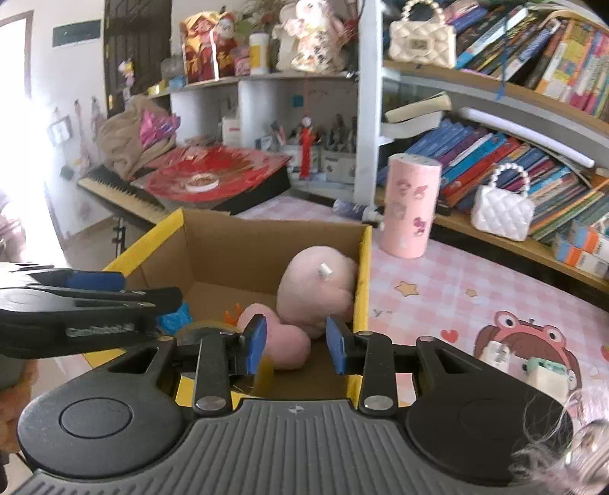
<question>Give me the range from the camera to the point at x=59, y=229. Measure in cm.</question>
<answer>181.3</answer>
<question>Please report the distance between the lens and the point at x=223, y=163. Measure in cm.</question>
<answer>69.9</answer>
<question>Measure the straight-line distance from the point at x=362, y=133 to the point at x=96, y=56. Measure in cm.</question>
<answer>246.0</answer>
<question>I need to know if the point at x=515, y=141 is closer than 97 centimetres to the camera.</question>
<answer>Yes.</answer>
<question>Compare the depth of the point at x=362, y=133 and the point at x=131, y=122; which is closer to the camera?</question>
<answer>point at x=362, y=133</answer>
